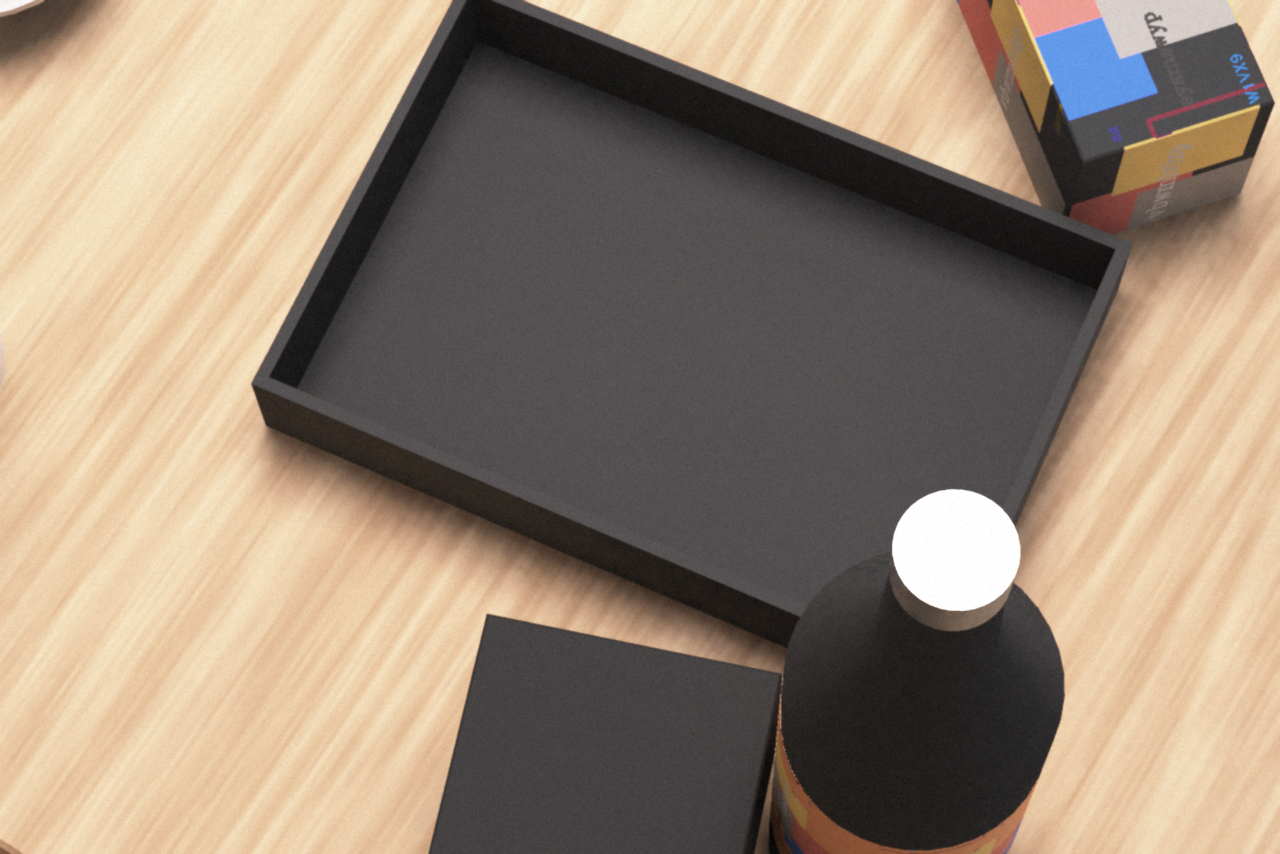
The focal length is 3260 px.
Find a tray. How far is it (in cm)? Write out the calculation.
Location: (678, 319)
Edges: (354, 187), (1035, 478)
Size in the image = √((1035 − 354)² + (478 − 187)²) = 741 px
Physical size ≈ 24.7 cm
Distance from the camera = focal length × physical size ÷ size in the image = 3260 × 24.7 ÷ 741 = 108.7 cm
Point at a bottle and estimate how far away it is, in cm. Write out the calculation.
Location: (918, 695)
Edges: (783, 672), (1063, 672)
Size in the image = 1063 − 783 = 280 px
Physical size ≈ 7.5 cm
Distance from the camera = focal length × physical size ÷ size in the image = 3260 × 7.5 ÷ 280 = 87.3 cm
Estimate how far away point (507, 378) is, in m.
1.11
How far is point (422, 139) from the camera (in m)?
1.14
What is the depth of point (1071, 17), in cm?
107.4
